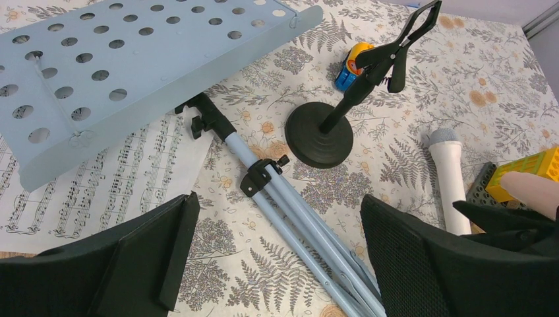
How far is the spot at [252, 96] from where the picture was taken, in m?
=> 0.442m
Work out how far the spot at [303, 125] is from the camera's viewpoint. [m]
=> 0.424m
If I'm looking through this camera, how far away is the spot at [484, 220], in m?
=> 0.311m
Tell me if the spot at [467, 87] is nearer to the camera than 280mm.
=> No
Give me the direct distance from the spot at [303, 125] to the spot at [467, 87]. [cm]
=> 40.2cm
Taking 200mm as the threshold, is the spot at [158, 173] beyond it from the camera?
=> Yes
